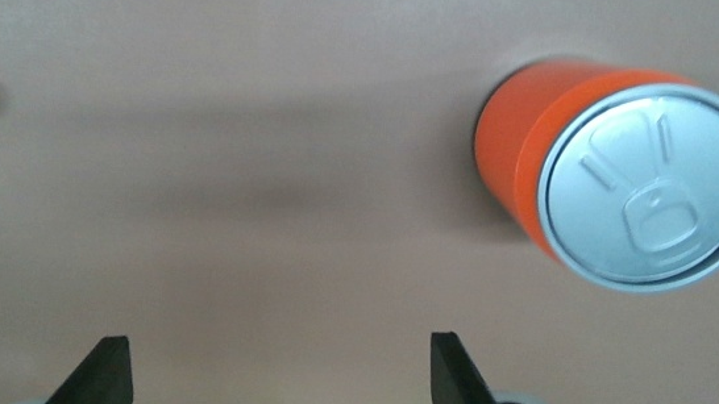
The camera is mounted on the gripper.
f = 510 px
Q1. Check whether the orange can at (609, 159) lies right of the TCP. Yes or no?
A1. Yes

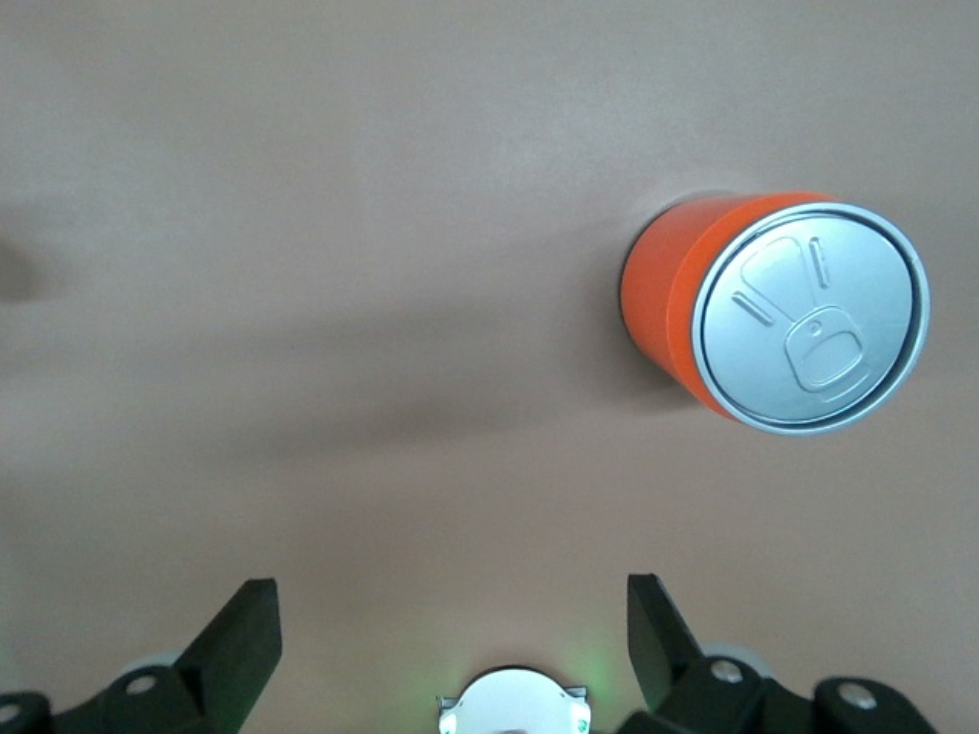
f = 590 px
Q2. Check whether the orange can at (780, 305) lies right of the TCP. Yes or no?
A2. Yes

